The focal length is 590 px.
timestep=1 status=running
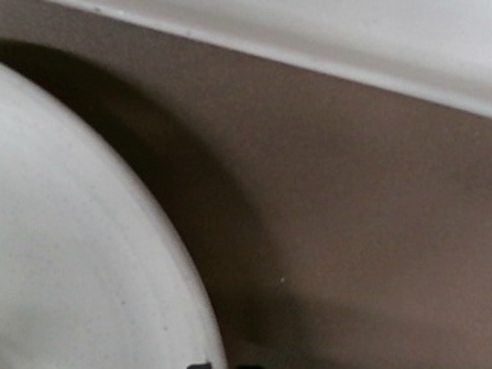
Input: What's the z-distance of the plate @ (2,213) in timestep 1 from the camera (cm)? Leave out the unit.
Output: 17.2
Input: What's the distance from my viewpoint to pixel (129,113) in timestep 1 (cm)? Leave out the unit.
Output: 15.8
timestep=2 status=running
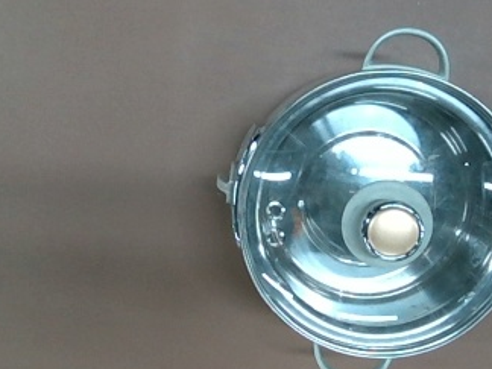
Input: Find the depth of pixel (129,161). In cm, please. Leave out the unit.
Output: 62.4
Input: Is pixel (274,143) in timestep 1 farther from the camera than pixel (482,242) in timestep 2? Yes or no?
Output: no
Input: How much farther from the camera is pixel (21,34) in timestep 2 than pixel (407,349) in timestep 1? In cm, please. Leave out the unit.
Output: 46.0
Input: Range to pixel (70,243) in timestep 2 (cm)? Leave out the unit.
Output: 64.0
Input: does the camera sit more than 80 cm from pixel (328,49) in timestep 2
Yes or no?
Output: no
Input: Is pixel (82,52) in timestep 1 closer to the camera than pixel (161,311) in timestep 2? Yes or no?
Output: yes
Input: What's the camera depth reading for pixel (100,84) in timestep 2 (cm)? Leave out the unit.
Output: 61.6
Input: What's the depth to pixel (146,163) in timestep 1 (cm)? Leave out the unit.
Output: 16.1
